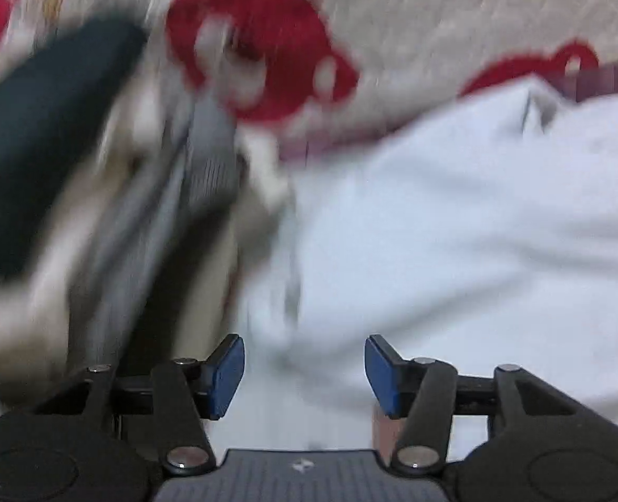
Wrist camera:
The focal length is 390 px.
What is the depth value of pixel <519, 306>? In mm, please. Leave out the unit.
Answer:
251
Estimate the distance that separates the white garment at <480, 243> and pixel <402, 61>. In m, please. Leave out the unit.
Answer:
0.240
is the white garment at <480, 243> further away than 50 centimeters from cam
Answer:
no
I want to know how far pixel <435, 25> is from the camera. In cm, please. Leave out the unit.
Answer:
36.3
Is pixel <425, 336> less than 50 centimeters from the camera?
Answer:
yes
